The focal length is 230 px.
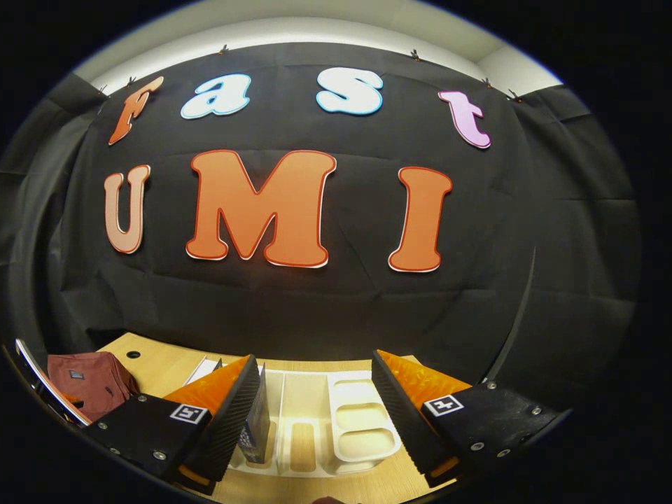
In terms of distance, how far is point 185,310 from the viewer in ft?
1.723

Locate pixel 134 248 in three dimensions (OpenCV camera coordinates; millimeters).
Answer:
(-569, -19, 457)

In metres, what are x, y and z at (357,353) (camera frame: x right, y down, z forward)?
(0.075, 0.356, 0.637)

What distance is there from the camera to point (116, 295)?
47.9cm

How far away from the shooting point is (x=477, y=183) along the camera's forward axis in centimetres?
54.1

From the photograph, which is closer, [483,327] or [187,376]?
[187,376]

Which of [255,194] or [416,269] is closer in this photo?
[255,194]

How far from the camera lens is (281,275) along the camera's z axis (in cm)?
51.7

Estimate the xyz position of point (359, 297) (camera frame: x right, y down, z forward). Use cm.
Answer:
(6.1, 12.8, 55.7)

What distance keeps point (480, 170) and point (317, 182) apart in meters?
0.496

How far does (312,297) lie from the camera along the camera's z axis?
1.786 ft

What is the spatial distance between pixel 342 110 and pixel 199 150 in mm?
384

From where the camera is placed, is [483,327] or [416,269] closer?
[416,269]

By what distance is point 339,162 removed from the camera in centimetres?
47.9

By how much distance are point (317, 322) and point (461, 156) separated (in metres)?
0.669

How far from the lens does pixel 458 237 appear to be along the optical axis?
1.832 ft

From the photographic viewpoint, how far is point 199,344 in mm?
577

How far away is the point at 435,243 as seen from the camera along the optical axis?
546 millimetres

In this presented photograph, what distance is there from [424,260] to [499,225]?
323mm

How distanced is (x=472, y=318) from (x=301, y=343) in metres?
0.567

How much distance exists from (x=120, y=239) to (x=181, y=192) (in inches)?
11.43
